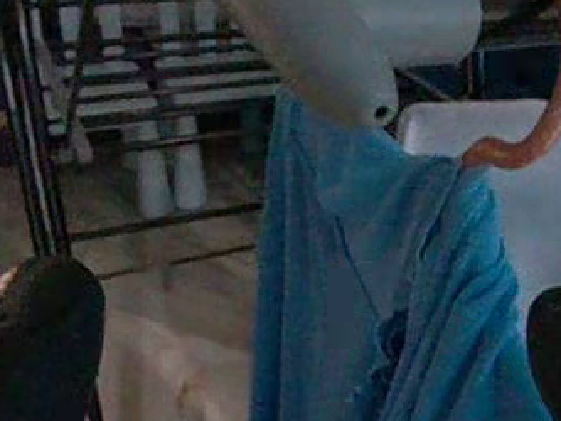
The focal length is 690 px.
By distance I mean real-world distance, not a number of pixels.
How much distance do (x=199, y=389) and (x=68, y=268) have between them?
104.6 cm

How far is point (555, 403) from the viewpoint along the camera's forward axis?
0.094 metres

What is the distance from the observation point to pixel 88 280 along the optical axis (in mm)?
95

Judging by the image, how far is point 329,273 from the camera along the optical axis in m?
0.357

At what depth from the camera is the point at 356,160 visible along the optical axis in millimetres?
302

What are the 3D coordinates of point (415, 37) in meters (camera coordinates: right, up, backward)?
(0.032, 0.041, -0.169)

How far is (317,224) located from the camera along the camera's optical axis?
36.7 cm

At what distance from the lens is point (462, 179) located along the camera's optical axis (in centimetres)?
23.9

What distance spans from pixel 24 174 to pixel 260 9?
1.931 ft

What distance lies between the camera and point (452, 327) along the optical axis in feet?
0.747

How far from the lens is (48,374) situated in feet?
0.253

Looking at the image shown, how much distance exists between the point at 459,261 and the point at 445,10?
90 millimetres

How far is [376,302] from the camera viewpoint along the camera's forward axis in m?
0.297

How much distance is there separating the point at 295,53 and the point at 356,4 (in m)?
0.021

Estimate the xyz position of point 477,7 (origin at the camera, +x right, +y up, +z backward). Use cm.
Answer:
(5.0, 5.1, -17.7)

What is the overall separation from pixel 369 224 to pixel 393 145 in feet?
0.116

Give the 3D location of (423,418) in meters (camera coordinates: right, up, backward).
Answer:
(0.050, -0.073, -0.235)
